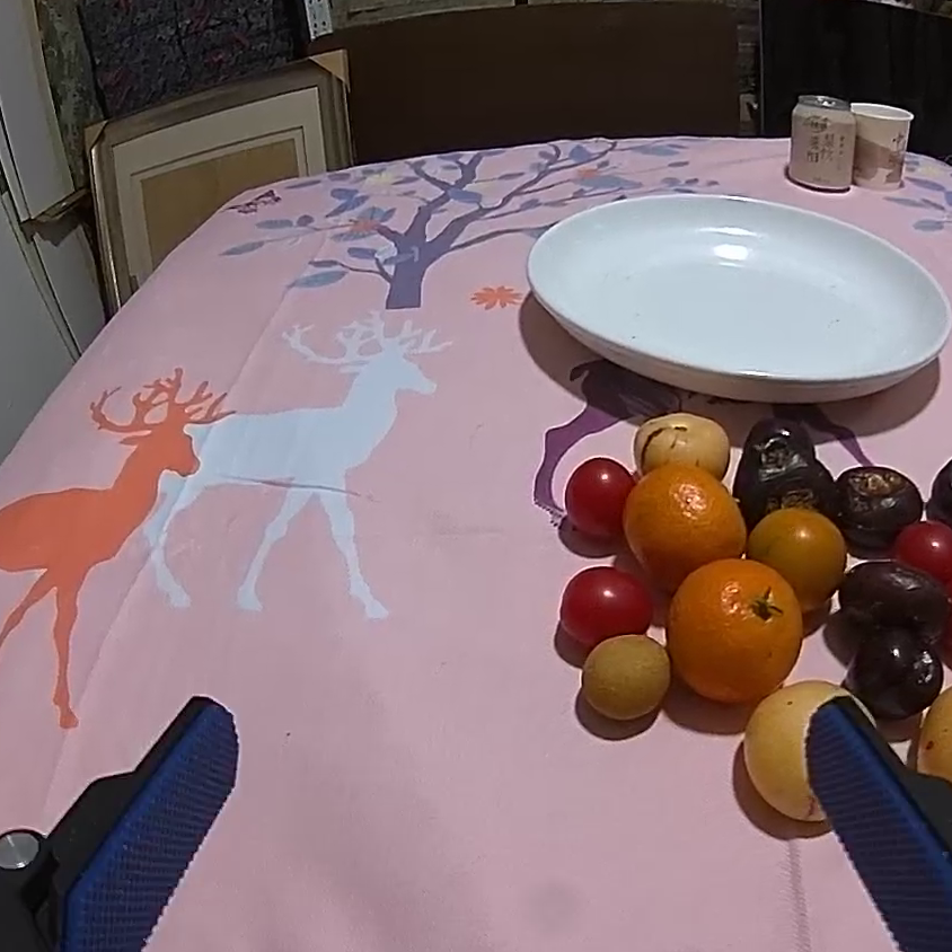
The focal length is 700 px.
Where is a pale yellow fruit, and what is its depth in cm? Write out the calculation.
Pixel: (682, 438)
Edge pixels: (634, 441), (729, 447)
Size in the image = sqrt((729 - 634)**2 + (447 - 441)**2) = 95 px
Actual size ~ 4.0 cm
Depth = focal length * actual size / size in the image = 700 * 4.0 / 95 = 29.5 cm
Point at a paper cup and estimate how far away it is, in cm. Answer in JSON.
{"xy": [882, 128], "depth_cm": 54.1}
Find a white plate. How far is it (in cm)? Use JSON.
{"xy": [713, 296], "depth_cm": 41.4}
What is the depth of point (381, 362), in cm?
39.2
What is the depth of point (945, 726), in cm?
17.3
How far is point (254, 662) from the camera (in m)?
0.243
